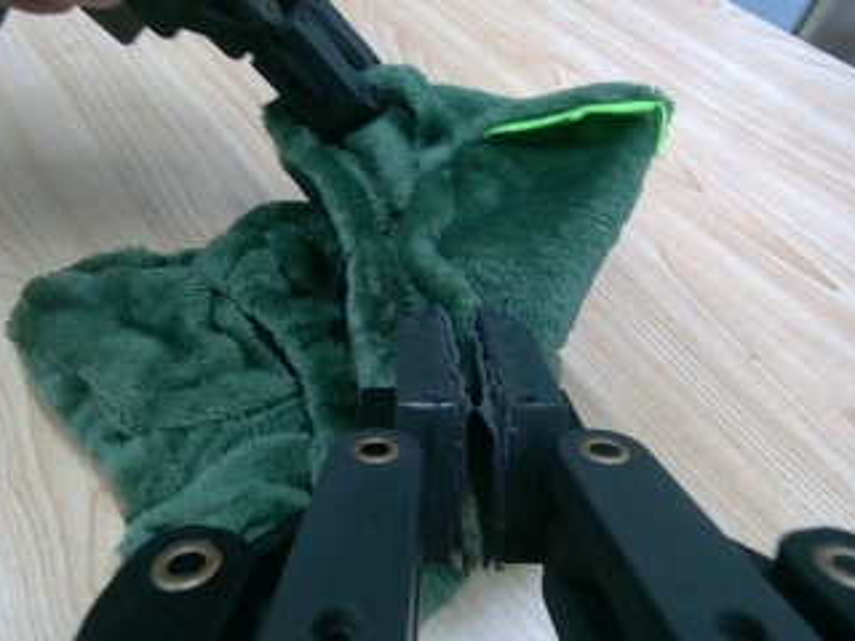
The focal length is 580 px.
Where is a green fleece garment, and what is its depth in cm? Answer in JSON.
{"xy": [201, 353], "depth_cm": 17.3}
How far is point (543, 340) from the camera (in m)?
0.143
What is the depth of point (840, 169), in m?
0.298
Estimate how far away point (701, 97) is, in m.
0.328
